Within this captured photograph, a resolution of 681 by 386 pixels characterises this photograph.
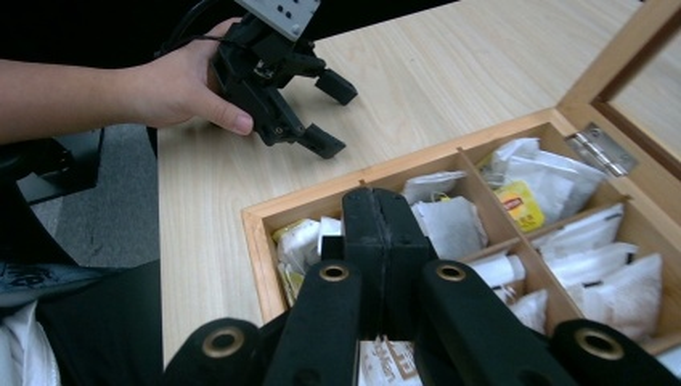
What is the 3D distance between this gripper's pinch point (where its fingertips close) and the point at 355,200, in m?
0.008

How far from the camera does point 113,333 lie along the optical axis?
31.4 cm

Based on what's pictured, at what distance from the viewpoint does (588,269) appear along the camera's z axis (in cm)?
19.1

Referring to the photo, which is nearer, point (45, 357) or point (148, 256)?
point (45, 357)

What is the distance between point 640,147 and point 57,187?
1.56 m

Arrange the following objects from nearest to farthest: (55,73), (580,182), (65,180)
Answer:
(580,182)
(55,73)
(65,180)

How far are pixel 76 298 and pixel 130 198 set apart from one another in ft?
3.15

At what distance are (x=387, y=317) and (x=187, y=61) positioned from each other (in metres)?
0.29

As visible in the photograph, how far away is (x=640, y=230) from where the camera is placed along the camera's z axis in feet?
0.65

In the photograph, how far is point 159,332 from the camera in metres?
0.32

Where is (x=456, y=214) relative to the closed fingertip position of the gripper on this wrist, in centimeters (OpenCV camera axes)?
(6.3, 0.4, 10.1)

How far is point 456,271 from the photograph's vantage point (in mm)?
74

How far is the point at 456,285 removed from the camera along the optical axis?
6.8 centimetres

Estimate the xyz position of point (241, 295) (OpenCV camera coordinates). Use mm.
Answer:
(-75, 78, 269)

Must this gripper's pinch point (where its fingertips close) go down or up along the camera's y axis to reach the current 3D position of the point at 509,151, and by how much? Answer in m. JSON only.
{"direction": "up", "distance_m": 0.035}

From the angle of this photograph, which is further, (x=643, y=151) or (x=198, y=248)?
(x=198, y=248)

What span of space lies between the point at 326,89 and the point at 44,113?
246mm

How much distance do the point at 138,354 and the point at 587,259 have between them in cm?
35.3

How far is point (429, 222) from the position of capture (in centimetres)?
19.8

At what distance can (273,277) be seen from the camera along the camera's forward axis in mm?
195

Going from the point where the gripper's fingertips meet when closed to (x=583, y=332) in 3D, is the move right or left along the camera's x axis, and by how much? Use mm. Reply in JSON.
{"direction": "right", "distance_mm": 31}

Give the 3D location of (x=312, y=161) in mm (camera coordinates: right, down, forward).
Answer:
(-26, -31, 339)

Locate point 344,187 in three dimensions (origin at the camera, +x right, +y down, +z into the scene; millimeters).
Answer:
(4, -4, 225)

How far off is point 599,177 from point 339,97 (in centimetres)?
24.1

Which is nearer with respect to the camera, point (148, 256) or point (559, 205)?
point (559, 205)

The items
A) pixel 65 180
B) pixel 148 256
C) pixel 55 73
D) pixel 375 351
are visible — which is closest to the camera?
pixel 375 351

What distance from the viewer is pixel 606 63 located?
0.21 m
